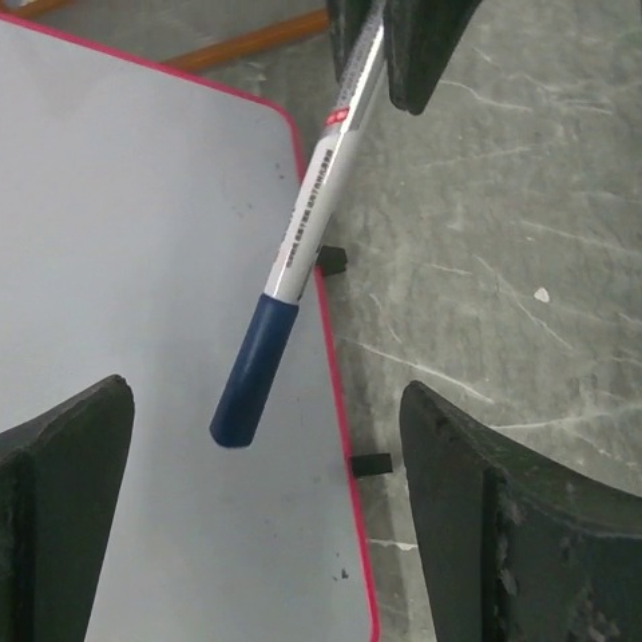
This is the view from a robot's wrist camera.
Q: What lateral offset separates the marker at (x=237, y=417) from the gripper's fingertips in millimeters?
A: 7 millimetres to the left
